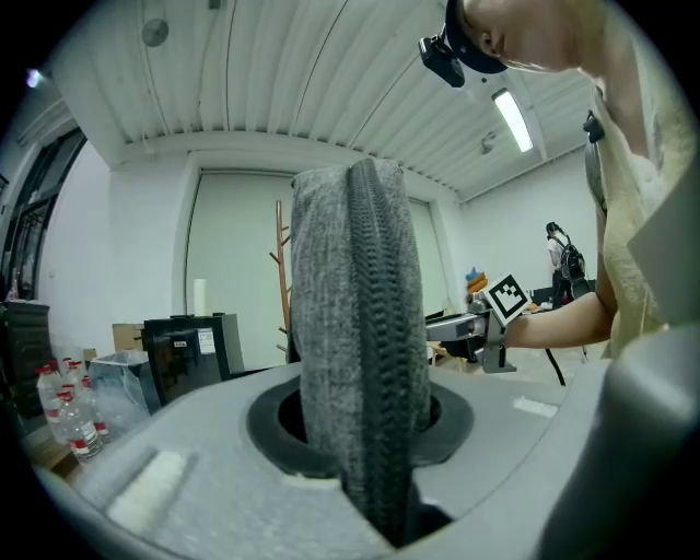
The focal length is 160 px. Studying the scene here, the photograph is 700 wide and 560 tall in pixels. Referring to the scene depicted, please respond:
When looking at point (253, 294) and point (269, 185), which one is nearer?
point (253, 294)

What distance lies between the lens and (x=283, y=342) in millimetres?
1459

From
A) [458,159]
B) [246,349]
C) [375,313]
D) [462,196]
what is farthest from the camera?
[462,196]

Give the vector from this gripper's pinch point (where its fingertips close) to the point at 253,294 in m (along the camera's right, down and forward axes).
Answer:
(-0.934, 0.112, 1.301)

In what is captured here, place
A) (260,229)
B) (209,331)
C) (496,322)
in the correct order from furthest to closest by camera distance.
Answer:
(260,229) → (209,331) → (496,322)

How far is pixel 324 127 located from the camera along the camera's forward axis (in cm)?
149.6

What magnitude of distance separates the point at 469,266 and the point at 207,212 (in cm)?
413.1

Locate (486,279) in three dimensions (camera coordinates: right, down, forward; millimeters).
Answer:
(2409, 41, 2491)

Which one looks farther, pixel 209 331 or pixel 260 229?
pixel 260 229

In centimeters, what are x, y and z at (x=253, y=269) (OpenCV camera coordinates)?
(-94.6, -7.3, 144.5)

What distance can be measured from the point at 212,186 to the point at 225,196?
0.215m

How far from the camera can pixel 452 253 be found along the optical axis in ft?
8.565

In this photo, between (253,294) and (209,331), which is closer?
(209,331)

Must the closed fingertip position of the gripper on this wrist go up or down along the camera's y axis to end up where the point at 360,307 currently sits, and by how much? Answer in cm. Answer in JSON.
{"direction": "up", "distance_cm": 4.1}

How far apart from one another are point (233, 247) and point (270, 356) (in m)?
1.099

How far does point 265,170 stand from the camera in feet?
5.224

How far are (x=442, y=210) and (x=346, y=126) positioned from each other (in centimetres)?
216.9

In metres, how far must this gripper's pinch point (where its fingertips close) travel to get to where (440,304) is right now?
2.867

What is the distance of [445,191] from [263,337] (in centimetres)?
382.5

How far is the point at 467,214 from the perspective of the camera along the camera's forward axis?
3081 mm

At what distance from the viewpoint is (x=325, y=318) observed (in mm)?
65

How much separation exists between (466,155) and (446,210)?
41.59 inches

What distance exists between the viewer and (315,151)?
1626 mm

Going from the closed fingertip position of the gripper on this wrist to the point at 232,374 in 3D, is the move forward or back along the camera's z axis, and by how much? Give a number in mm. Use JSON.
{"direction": "forward", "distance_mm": 465}

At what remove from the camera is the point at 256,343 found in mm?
1348

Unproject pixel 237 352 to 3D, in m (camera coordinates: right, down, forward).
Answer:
(-0.658, 0.437, 0.794)

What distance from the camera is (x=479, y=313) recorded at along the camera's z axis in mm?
230
